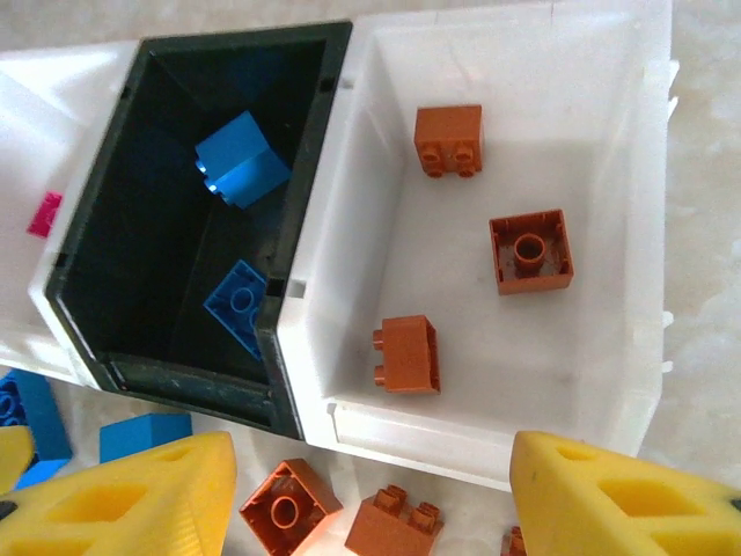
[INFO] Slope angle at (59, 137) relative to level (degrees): 88
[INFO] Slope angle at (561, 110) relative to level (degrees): 89
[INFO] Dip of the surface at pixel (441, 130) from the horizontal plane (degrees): 4
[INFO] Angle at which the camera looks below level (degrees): 65
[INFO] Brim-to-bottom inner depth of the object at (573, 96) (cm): 7.6
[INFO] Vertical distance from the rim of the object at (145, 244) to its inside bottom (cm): 7.6
